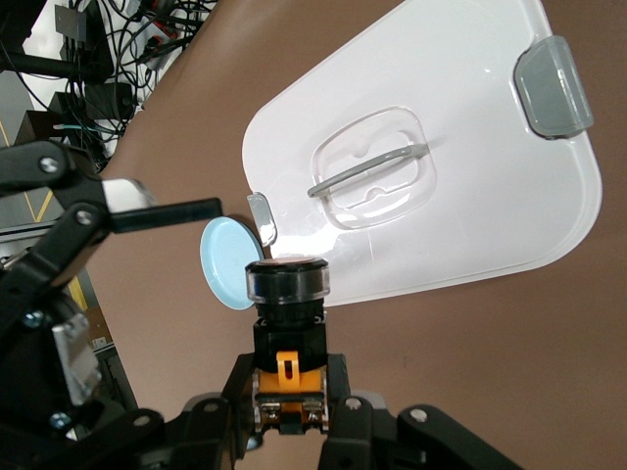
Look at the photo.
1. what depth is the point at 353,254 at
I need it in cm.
It's 38.3 cm away.
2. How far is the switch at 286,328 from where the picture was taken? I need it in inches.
About 5.7 in from the camera.
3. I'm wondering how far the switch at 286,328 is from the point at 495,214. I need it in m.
They're about 0.217 m apart.
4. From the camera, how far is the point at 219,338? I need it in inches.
33.3 in, roughly.
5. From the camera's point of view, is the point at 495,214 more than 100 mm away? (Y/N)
Y
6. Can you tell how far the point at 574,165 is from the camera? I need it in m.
0.255 m.
